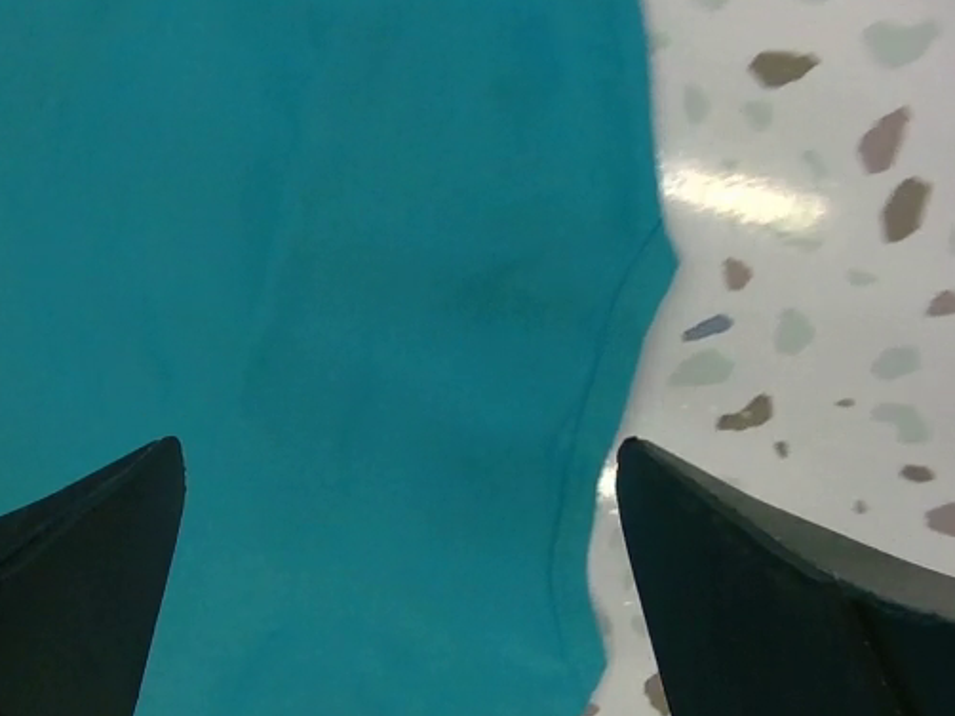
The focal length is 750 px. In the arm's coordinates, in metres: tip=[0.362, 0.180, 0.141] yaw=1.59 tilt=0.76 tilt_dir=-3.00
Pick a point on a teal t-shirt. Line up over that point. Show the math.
Teal t-shirt: at (269, 183)
Where the gripper would land: (439, 377)
Gap right in the image ~ -0.060 m
Gap up in the image ~ 0.068 m
Image right, in the arm's axes = (cos(yaw), sin(yaw)) = (cos(1.59), sin(1.59)) = (-0.019, 1.000)
Image up, in the arm's axes = (-sin(yaw), cos(yaw)) = (-1.000, -0.019)
Move = gap right * image right + gap up * image up = -0.060 * (-0.019, 1.000) + 0.068 * (-1.000, -0.019) = (-0.067, -0.061) m
New position = tip + move = (0.362, 0.180) + (-0.067, -0.061) = (0.295, 0.119) m
Length of the move = sqrt((-0.067)**2 + (-0.061)**2) = 0.091 m
Lined up before moving (within 0.02 m)? 0.091 >= 0.02, so no
